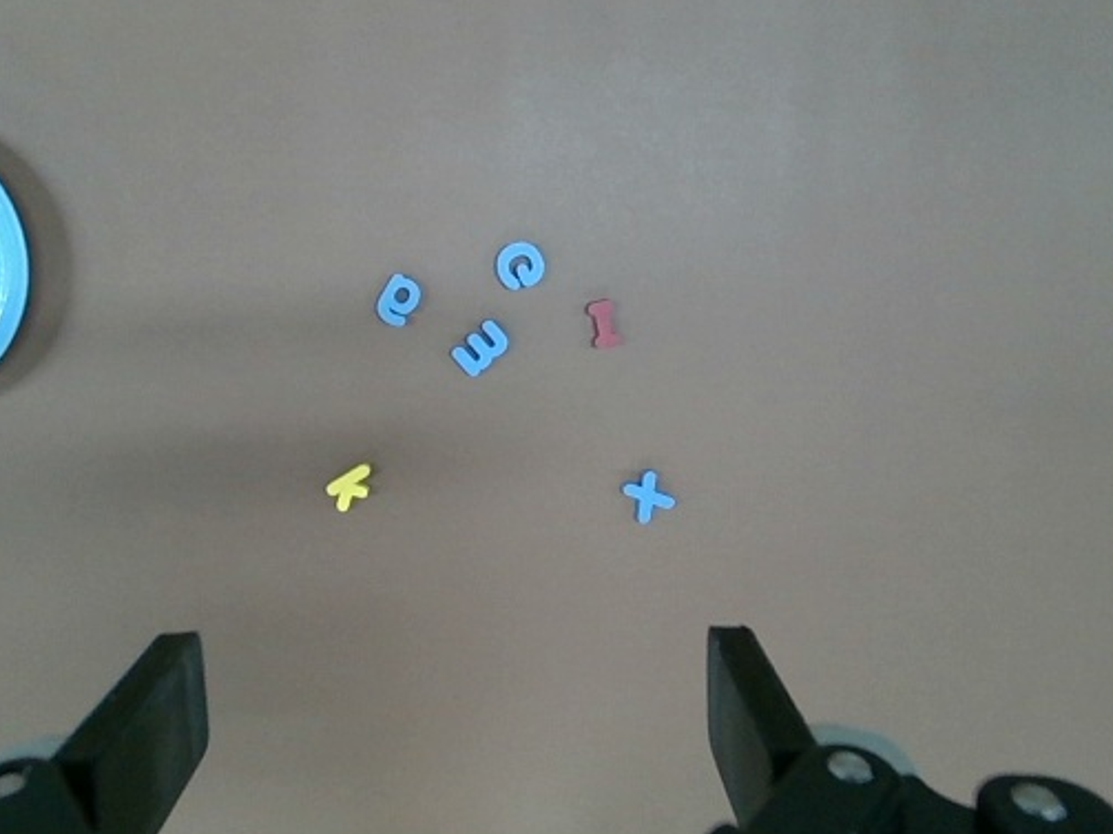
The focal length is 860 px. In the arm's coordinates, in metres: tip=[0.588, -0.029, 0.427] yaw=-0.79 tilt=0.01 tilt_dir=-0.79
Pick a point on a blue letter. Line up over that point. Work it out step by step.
Blue letter: at (481, 355)
Spot straight below the gripper: (484, 346)
Gap right in the image ~ -0.003 m
Gap up in the image ~ -0.006 m
Image right, in the arm's axes = (cos(yaw), sin(yaw)) = (cos(-0.79), sin(-0.79)) = (0.704, -0.710)
Image up, in the arm's axes = (-sin(yaw), cos(yaw)) = (0.710, 0.704)
Move = gap right * image right + gap up * image up = -0.003 * (0.704, -0.710) + (-0.006) * (0.710, 0.704) = (-0.006, -0.002) m
Target = tip + move = (0.588, -0.029) + (-0.006, -0.002) = (0.582, -0.031) m
Length of the move = sqrt((-0.006)**2 + (-0.002)**2) = 0.006 m
Lined up before the move (within 0.02 m)? 0.006 < 0.02, so yes
